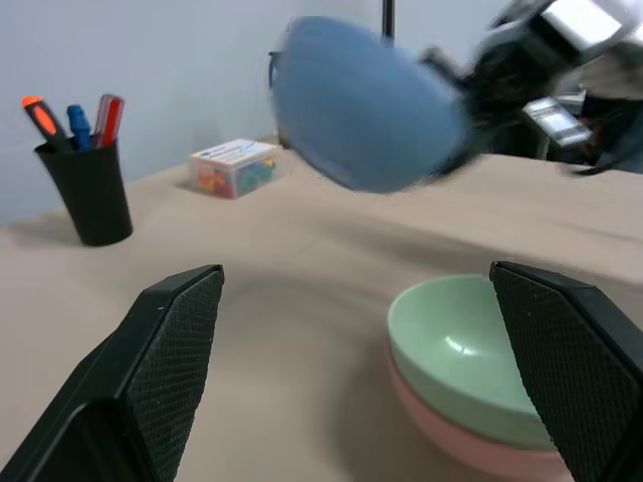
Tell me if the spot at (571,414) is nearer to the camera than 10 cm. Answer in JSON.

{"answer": true}

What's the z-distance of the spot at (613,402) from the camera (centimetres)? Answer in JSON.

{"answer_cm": 6.1}

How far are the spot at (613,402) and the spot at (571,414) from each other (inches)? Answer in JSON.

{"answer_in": 0.5}

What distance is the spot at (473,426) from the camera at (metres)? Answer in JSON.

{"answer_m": 0.188}

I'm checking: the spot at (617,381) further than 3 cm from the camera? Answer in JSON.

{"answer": true}

